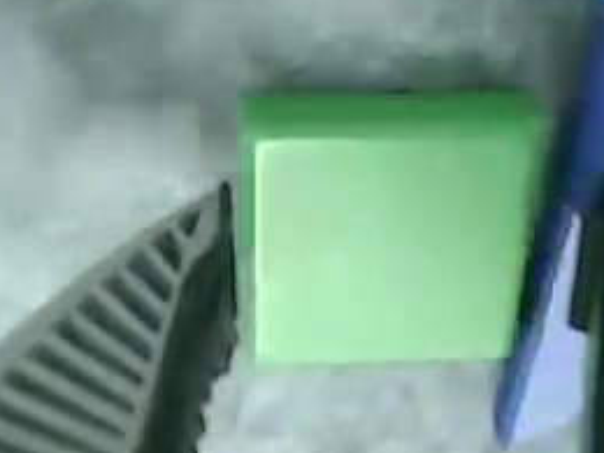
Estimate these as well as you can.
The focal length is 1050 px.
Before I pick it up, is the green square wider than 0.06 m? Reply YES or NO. NO
